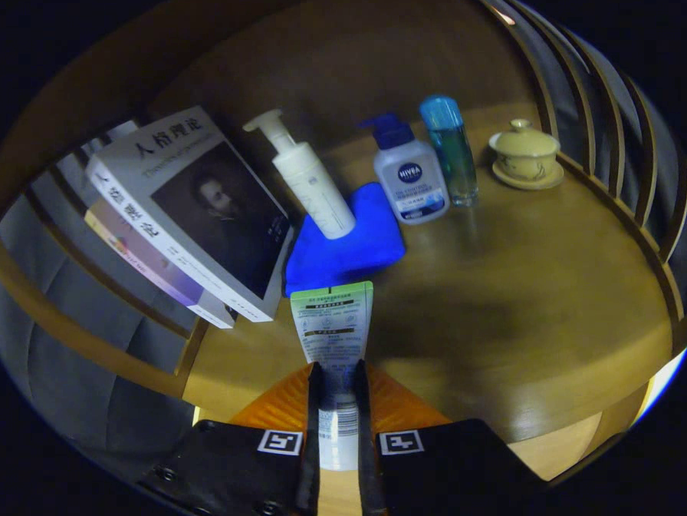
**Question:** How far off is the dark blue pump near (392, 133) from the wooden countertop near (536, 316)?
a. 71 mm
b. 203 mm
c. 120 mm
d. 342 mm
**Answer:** b.

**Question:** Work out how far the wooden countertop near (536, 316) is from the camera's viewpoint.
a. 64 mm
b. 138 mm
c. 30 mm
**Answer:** b.

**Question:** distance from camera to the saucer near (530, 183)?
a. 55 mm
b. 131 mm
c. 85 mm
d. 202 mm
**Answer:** d.

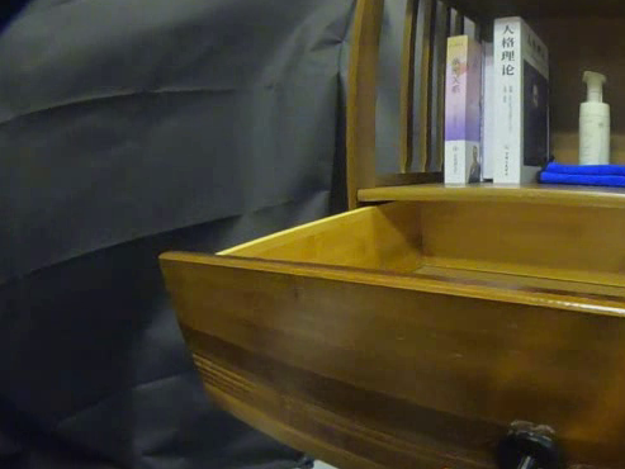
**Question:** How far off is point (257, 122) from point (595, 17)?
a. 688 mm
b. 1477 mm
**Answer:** a.

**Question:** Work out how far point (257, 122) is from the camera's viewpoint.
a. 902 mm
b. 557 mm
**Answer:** a.

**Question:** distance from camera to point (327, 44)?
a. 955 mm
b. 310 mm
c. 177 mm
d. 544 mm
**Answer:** a.

